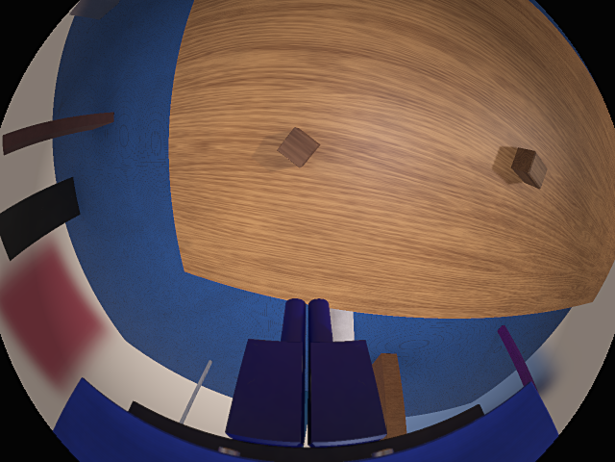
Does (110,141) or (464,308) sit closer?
(464,308)

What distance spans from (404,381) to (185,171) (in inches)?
108.51

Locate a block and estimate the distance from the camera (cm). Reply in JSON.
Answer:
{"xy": [523, 167], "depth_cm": 12.9}

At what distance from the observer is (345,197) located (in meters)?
0.205

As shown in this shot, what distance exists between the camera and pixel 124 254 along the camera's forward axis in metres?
1.459

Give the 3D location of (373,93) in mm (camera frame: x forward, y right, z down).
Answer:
(155, 63, -131)

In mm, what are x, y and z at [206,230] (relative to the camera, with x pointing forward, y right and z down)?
(247, -136, -1)

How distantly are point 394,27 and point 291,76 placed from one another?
0.125 m

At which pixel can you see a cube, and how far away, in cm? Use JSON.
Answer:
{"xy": [298, 147], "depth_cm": 16.4}

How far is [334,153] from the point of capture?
0.187 meters

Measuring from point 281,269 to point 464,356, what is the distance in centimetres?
258.7

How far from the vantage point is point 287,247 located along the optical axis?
24.0 cm

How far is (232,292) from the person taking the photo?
53.49 inches

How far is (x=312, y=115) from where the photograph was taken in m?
0.173

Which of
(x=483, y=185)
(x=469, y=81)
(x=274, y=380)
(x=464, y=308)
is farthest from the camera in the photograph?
(x=464, y=308)

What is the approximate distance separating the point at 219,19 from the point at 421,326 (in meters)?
1.832

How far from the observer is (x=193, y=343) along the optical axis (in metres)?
1.916

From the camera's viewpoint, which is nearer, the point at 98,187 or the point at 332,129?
the point at 332,129

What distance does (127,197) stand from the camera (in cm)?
115.4
